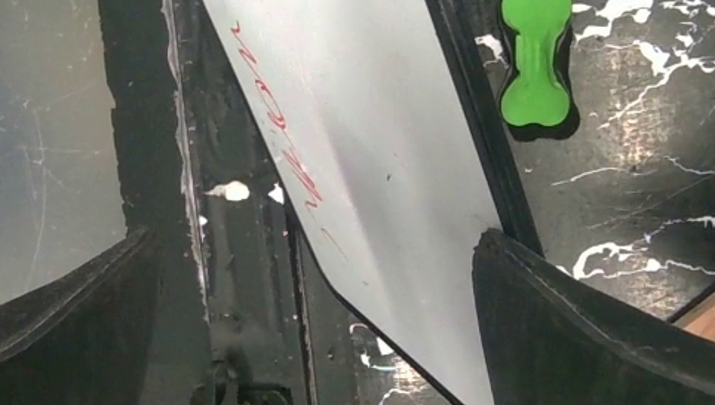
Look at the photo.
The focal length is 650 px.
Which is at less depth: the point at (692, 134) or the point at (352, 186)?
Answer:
the point at (352, 186)
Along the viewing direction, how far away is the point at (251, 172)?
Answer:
41.5 cm
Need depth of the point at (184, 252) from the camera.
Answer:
43.0 cm
